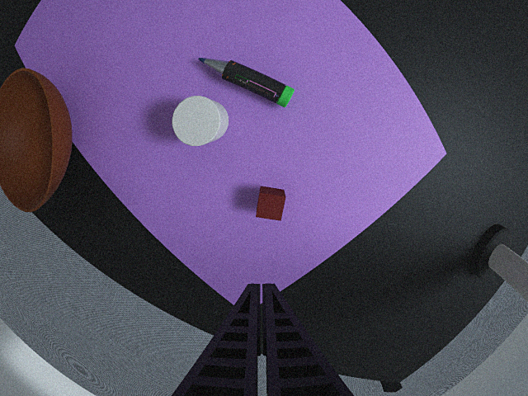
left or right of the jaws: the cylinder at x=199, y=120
left

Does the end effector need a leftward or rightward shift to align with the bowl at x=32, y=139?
left

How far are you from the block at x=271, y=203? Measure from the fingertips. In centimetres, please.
10.9

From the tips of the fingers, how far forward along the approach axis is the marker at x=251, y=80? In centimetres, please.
10.8

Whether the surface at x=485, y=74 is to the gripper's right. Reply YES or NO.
YES

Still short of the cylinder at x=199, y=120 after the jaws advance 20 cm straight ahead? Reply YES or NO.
NO

